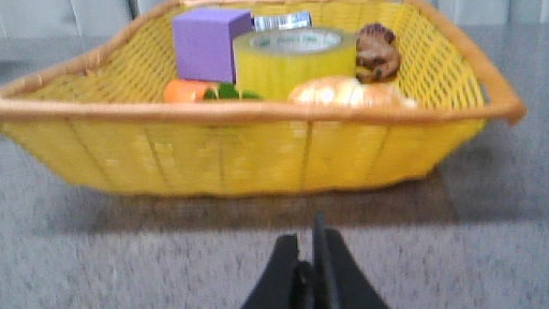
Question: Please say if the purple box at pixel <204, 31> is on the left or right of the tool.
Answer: Going by the photo, left.

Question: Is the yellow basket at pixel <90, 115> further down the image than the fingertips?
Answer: No.

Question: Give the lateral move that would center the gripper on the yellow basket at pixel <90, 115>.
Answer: Close to 10.8 cm left.

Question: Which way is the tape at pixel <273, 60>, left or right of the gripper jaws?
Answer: My answer: left.

